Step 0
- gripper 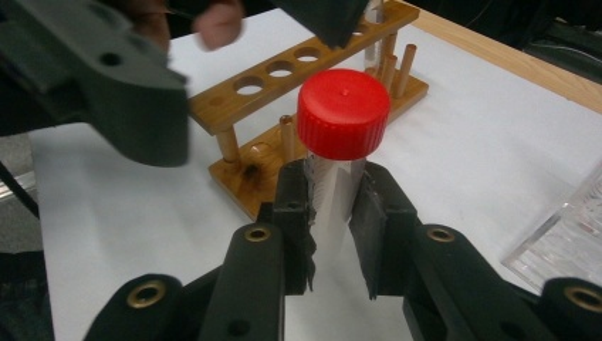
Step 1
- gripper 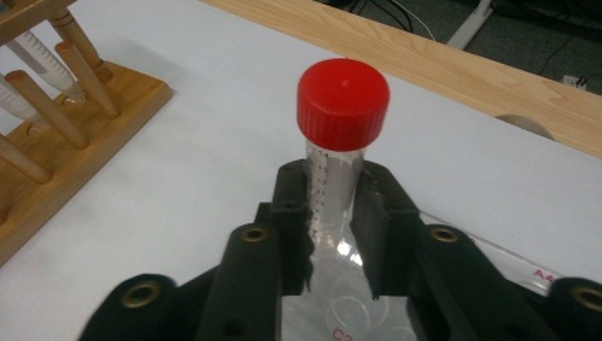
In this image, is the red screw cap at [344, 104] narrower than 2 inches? yes
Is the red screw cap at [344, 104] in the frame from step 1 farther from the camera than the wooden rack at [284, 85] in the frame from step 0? no
